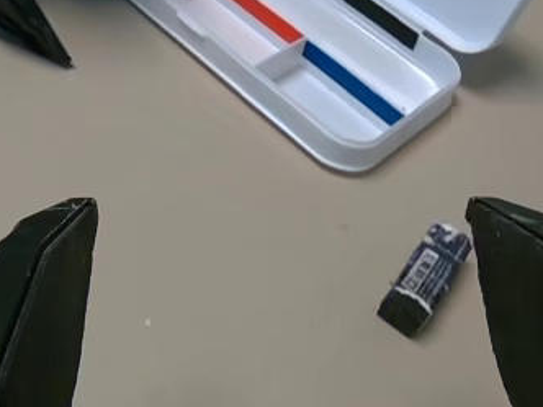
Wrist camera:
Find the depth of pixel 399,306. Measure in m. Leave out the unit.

0.221

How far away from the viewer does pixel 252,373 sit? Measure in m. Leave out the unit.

0.205

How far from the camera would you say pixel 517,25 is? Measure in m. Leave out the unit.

0.345

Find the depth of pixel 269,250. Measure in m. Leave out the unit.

0.234

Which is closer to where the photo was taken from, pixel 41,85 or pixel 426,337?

pixel 426,337

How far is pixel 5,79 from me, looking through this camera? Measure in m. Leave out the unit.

0.257

